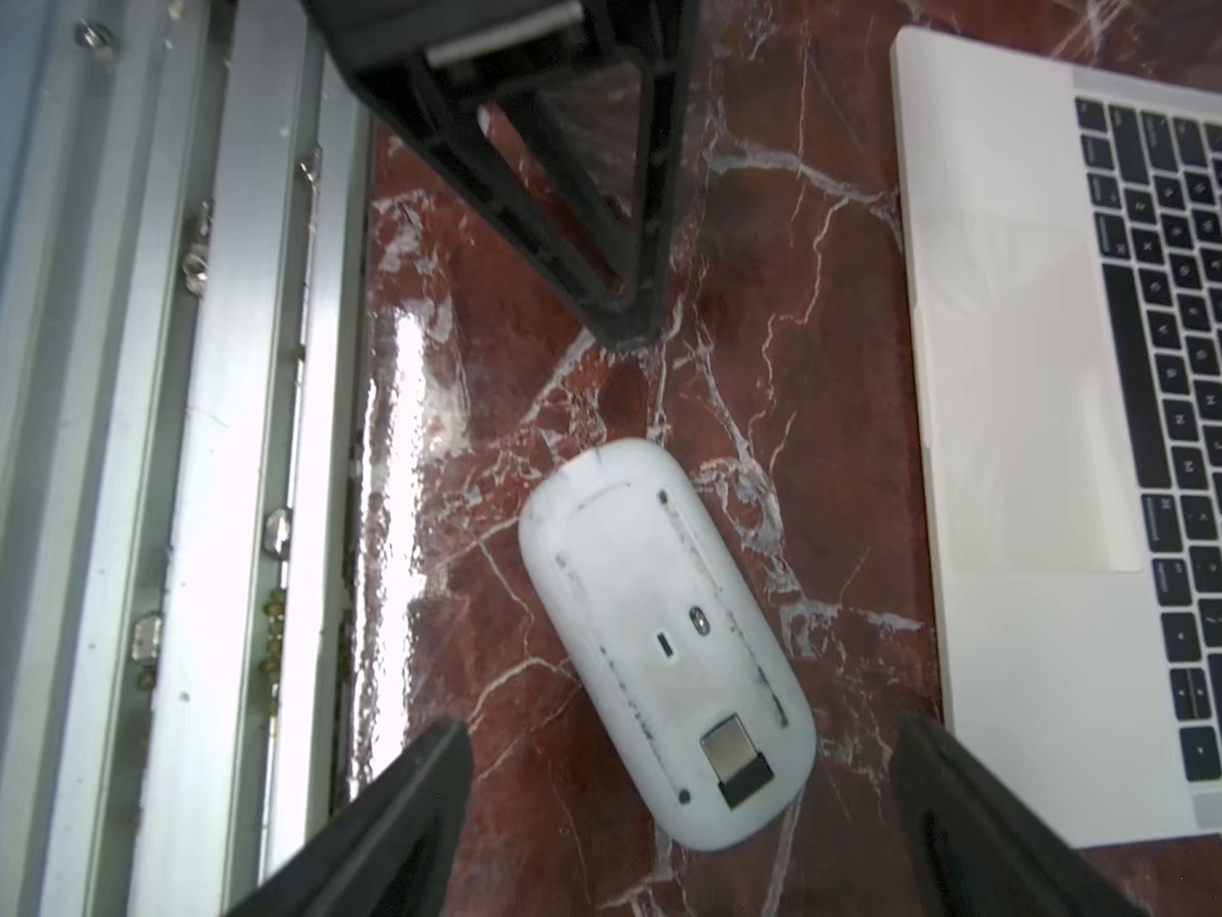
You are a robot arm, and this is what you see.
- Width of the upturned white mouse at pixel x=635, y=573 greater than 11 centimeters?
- No
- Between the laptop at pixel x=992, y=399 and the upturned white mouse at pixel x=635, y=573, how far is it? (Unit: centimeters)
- Roughly 15.3 centimeters
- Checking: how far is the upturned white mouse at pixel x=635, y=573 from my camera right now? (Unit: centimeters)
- Roughly 14.5 centimeters
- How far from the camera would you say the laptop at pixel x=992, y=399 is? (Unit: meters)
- Roughly 0.200 meters
